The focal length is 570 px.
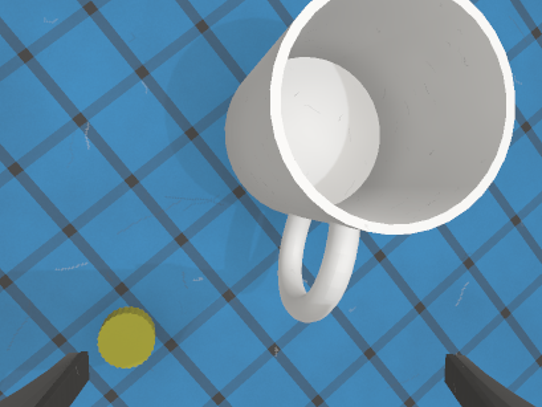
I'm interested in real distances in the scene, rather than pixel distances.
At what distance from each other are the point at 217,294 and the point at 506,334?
15.0 centimetres

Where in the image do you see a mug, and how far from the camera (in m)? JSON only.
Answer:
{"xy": [371, 121], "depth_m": 0.265}

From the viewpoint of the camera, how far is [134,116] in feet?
0.813

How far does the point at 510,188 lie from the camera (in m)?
0.286

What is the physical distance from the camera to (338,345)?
27.0 centimetres

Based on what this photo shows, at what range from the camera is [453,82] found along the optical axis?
19.6 centimetres

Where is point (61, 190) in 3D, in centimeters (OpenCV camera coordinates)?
(-8.9, -0.6, 24.3)

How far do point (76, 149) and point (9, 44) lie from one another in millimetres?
50

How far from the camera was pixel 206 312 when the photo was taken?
257 millimetres

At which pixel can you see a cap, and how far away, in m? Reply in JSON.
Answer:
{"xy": [126, 337], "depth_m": 0.237}

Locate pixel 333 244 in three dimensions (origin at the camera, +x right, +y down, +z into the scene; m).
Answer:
(0.019, 0.013, 0.176)

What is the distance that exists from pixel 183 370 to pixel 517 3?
24.0cm

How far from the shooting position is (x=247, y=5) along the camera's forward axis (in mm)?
256

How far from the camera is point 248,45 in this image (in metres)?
0.257

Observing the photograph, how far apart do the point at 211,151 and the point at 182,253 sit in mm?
47

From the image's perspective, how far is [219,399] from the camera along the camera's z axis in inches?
10.20
